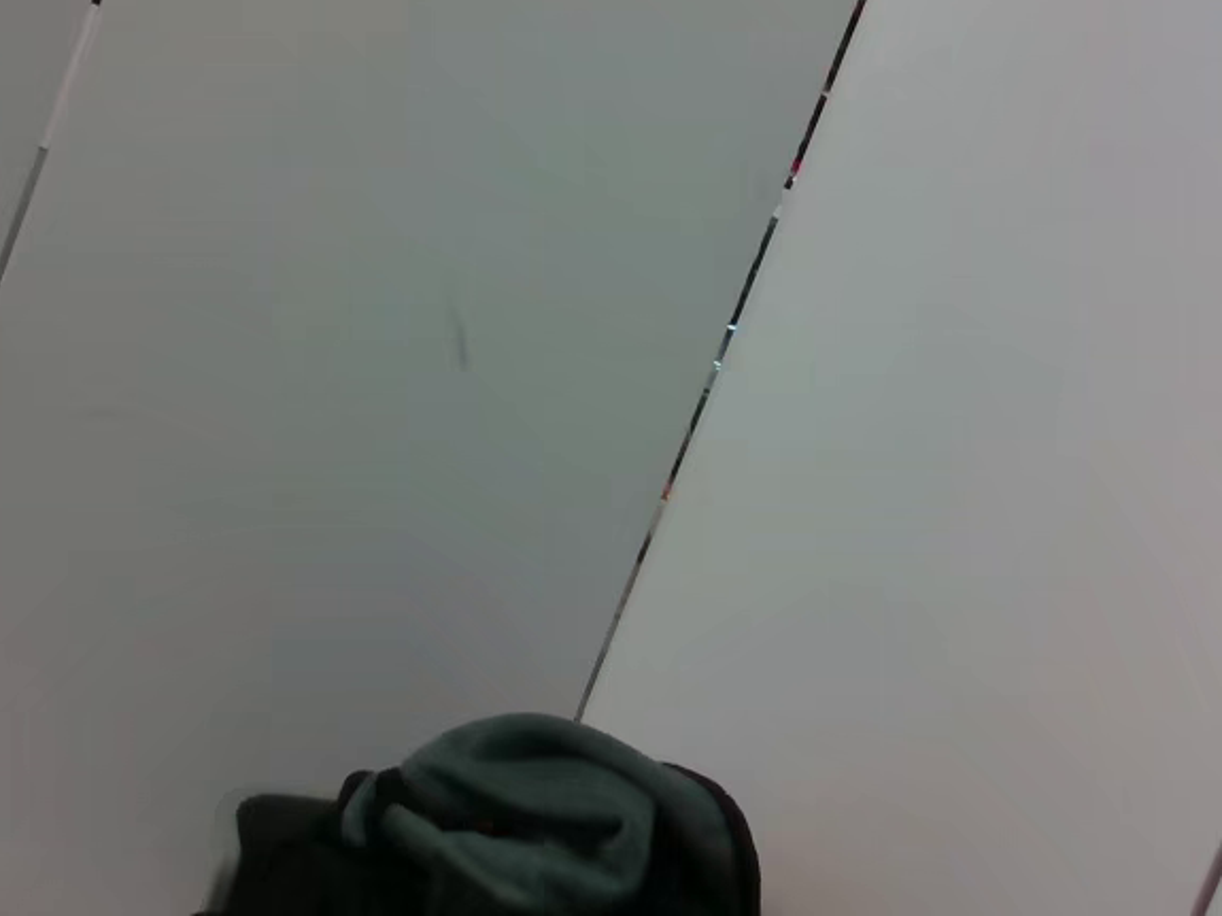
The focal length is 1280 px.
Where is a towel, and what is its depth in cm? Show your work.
Position in the image: (519, 821)
Opposite edges: (236, 815), (742, 815)
Size in pixels = 742 - 236 = 506 px
Physical size ≈ 22.0 cm
Distance from the camera = focal length * physical size / size in pixels = 1280 * 22.0 / 506 = 55.7 cm
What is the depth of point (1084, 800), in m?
0.524
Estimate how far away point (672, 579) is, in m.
0.768
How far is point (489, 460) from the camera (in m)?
0.741
